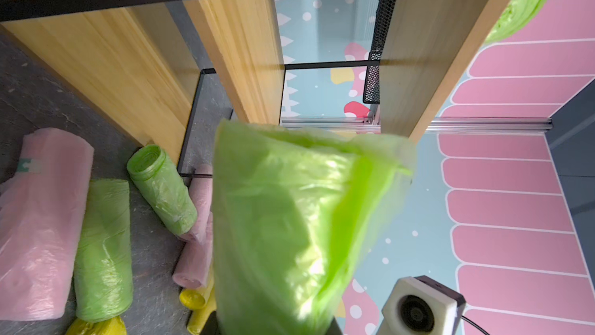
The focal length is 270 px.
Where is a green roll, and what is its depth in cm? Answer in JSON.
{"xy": [103, 286], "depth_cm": 26.7}
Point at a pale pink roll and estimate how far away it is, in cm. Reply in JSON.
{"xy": [191, 273], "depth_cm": 45.1}
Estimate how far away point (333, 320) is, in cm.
7.8
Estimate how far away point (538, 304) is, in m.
0.663
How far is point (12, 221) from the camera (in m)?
0.189
